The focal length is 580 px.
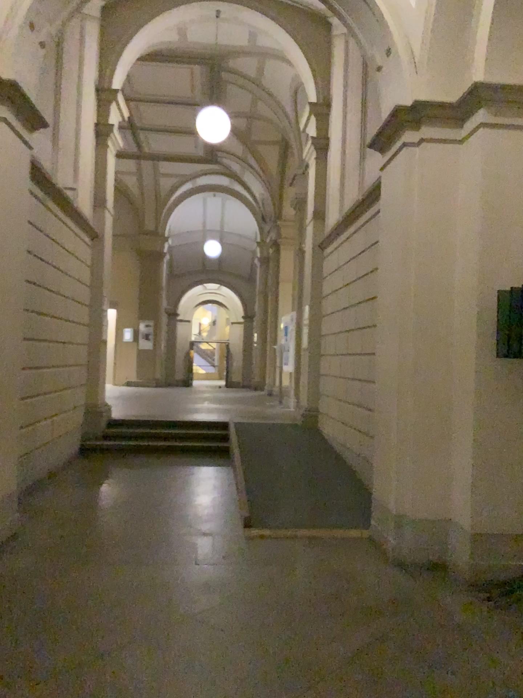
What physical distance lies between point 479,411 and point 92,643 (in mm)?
2486

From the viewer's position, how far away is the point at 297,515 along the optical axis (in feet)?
15.7

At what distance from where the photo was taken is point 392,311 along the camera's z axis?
412cm

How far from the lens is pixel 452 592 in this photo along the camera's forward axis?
3.42m

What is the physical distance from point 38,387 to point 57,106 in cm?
234

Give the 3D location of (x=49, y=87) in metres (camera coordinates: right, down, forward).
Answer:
(-1.66, -2.00, 4.57)

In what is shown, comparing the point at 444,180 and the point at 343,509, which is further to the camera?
the point at 343,509

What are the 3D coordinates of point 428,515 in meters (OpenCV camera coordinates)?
(1.11, 1.15, 3.86)

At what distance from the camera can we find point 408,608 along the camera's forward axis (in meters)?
3.18

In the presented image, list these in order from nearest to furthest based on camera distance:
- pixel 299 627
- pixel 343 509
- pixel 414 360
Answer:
pixel 299 627, pixel 414 360, pixel 343 509

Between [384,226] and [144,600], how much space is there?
2.93 metres

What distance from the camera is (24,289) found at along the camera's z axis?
436 cm

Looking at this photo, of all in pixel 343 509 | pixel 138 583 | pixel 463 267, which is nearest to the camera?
pixel 138 583

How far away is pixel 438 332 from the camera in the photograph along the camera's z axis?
3.82 metres

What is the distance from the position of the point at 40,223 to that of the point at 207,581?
308cm

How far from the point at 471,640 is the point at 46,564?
8.12 feet

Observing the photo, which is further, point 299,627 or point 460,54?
point 460,54

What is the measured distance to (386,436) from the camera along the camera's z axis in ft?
13.4

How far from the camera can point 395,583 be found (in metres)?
3.50

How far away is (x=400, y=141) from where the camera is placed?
4160mm

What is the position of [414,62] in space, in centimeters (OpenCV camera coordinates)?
(106, -192, 401)

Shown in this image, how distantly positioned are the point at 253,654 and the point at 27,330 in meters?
2.98
